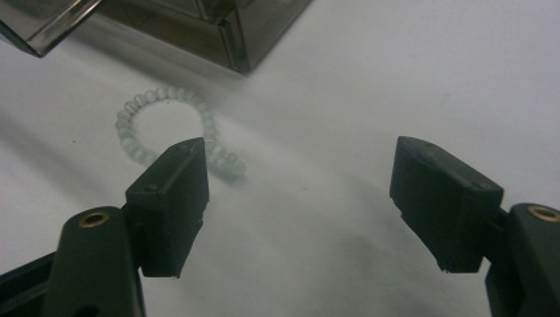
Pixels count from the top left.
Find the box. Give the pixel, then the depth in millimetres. [218, 20], 118 mm
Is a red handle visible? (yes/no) no
